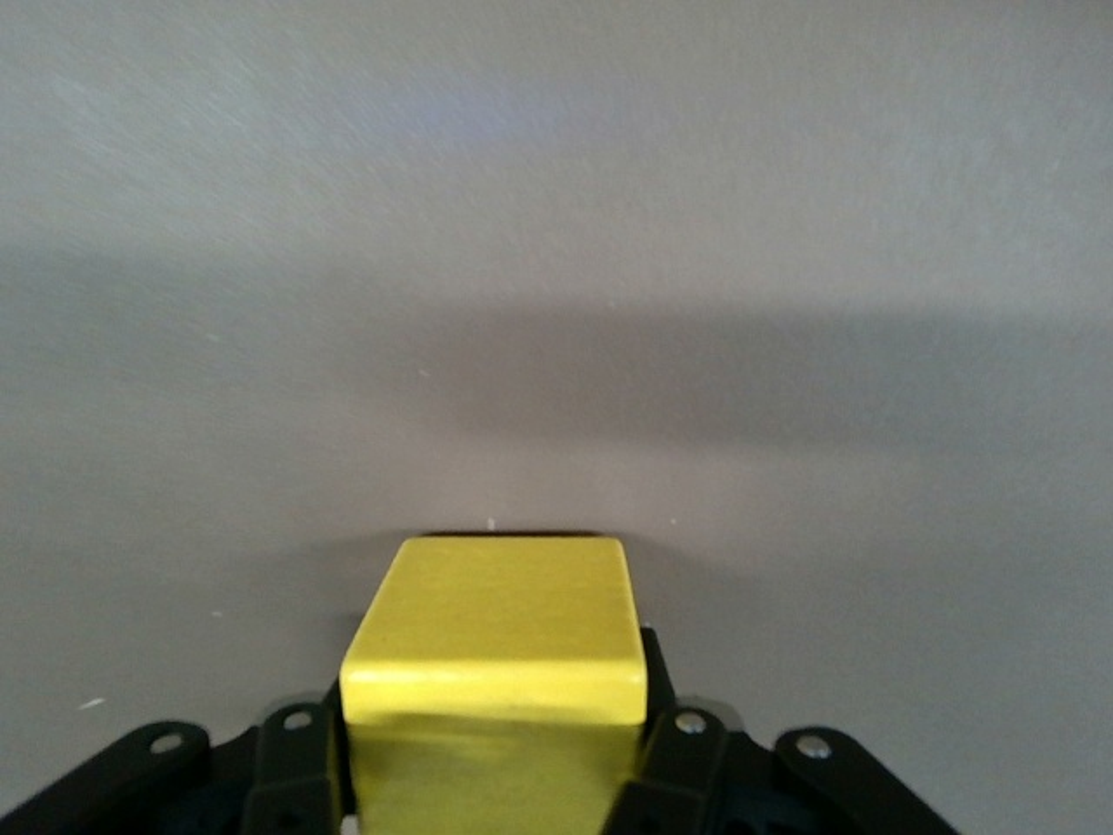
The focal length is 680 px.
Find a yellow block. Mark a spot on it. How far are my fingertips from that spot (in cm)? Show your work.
Where the fingertips would meet: at (516, 665), depth ≈ 16.4 cm
Yellow block: at (493, 674), depth ≈ 11.2 cm
Forward = object depth − fingertip depth = 11.2 − 16.4 = -5.2 cm
Right of the fingertips ≈ -0.1 cm
Down from the fingertips ≈ -1.7 cm
Total distance = √(forward² + right² + down²) = √((-5.2)² + (-0.1)² + (-1.7)²) = 5.5 cm
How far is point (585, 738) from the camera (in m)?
0.115
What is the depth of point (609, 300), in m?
0.144
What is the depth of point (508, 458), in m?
0.153
